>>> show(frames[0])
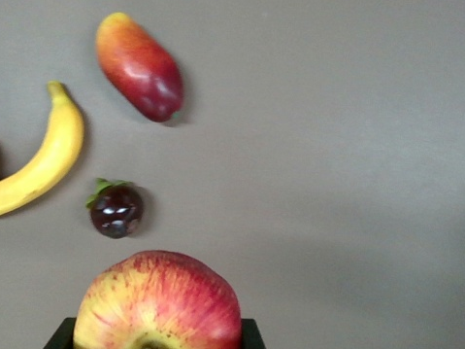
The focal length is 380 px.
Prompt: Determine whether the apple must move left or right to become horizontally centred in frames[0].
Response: right

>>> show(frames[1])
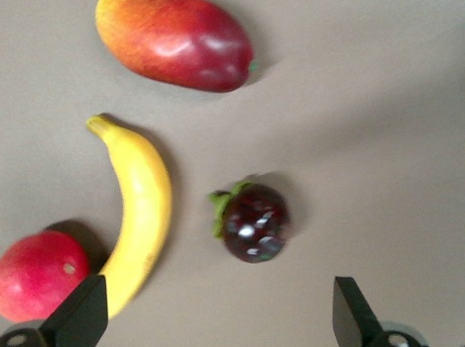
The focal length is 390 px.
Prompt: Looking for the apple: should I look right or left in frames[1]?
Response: left

